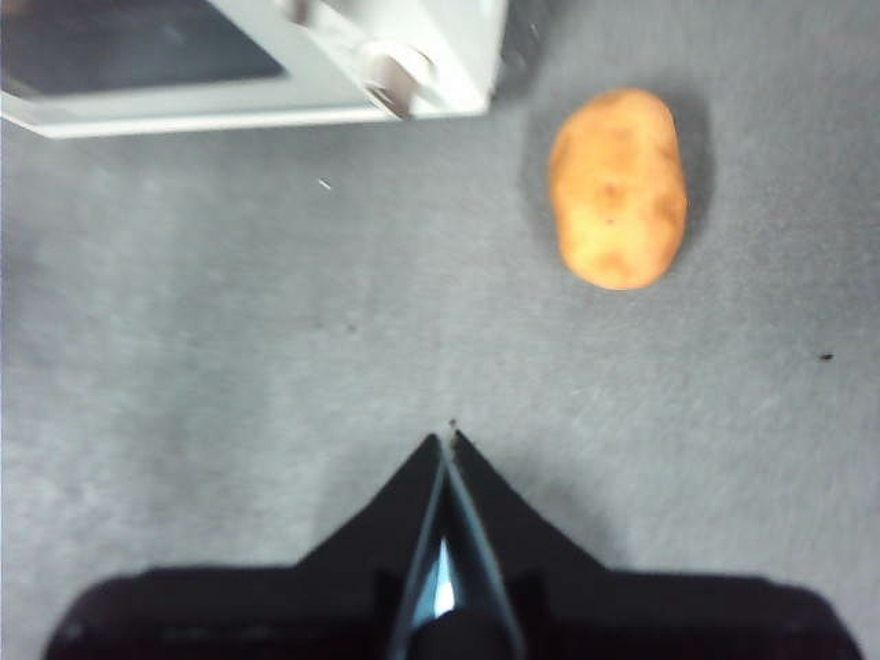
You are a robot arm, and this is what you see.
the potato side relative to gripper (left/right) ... Right
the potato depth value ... 275 millimeters
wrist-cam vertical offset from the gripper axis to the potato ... 28 millimeters up
